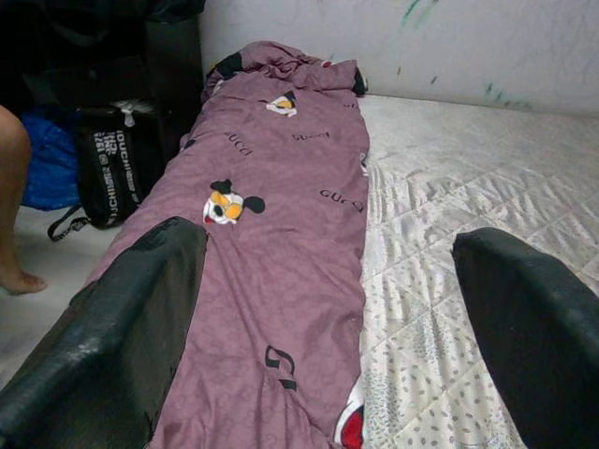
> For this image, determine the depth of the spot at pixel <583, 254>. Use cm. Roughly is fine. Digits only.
68
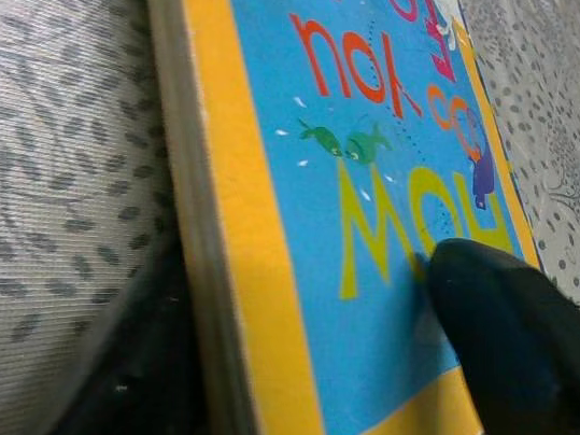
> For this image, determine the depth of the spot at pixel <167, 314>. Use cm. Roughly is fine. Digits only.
7
